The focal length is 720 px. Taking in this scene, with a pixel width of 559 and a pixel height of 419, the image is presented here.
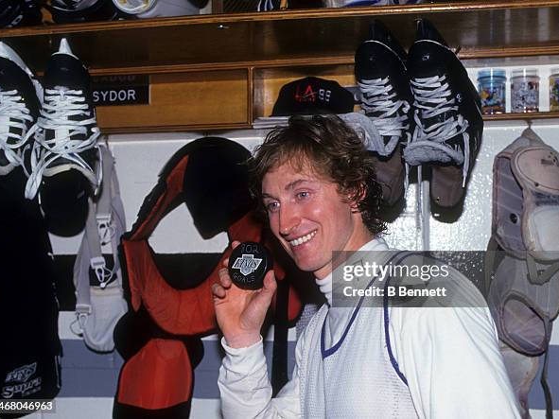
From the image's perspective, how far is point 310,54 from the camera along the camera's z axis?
1.90 m

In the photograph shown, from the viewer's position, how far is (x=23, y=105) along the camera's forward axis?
167 cm

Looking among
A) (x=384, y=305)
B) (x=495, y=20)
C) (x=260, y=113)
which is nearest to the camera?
(x=384, y=305)

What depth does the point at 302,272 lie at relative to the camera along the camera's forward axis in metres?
1.93

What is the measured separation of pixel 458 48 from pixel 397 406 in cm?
101

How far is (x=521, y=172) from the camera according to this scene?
5.82 ft

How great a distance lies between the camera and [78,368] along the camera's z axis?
2.15 metres

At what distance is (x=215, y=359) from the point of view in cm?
206

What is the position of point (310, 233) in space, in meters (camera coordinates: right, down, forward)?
(0.06, 0.05, 1.40)

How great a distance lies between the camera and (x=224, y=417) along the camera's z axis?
146 centimetres

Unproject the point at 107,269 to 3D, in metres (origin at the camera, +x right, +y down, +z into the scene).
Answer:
(-0.48, 0.17, 2.00)

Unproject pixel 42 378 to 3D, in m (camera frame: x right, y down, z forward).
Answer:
(-0.65, 0.46, 1.97)

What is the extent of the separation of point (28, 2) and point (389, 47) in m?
0.93

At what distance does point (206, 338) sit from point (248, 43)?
832mm

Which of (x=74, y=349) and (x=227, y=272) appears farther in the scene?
(x=74, y=349)

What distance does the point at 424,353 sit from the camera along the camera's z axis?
1.12 meters

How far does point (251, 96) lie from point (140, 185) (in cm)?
48

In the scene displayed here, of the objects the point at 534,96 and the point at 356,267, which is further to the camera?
the point at 534,96

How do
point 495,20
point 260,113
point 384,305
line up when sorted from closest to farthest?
point 384,305, point 495,20, point 260,113

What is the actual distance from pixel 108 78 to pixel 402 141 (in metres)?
0.90

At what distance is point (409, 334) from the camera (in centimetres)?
115

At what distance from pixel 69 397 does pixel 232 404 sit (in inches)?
36.6

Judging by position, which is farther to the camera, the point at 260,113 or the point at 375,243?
the point at 260,113
